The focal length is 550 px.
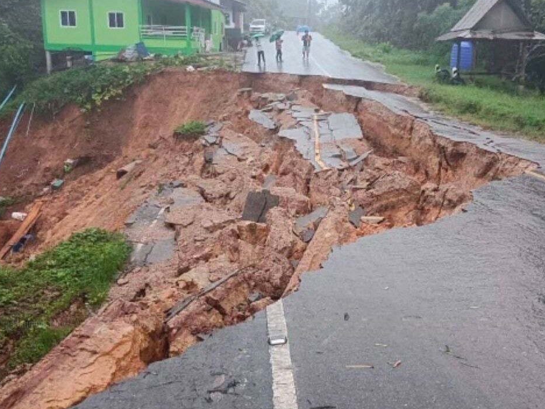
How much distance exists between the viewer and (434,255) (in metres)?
6.31

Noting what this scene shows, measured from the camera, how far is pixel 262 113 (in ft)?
58.1

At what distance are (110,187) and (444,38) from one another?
1329 cm

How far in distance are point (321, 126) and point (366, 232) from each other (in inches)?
287

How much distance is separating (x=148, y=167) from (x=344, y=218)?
1069 centimetres

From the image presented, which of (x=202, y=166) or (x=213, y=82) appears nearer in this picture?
(x=202, y=166)

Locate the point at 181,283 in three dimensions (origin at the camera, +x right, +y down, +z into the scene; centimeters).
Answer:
(-110, 96, 667)

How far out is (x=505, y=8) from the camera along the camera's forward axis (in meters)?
19.4

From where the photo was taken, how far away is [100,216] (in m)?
14.4

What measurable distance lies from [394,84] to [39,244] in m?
12.4

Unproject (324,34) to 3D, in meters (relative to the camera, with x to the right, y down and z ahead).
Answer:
(5.56, -18.22, 58.91)

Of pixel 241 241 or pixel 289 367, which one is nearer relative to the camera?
pixel 289 367

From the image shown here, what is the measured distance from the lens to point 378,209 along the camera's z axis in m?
9.51

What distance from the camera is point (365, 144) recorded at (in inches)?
522

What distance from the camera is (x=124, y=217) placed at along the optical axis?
12.9 meters

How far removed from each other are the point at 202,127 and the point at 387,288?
43.8 feet

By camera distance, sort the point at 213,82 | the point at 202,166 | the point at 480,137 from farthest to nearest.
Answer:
the point at 213,82, the point at 202,166, the point at 480,137

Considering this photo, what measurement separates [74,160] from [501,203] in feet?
57.9

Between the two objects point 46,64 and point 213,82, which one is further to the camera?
point 46,64

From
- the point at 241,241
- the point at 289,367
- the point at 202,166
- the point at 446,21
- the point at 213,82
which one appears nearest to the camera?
the point at 289,367

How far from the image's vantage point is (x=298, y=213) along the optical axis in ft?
31.9

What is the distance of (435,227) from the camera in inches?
284

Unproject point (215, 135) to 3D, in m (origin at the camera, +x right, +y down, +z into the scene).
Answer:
(-1.76, -2.13, 17.03)
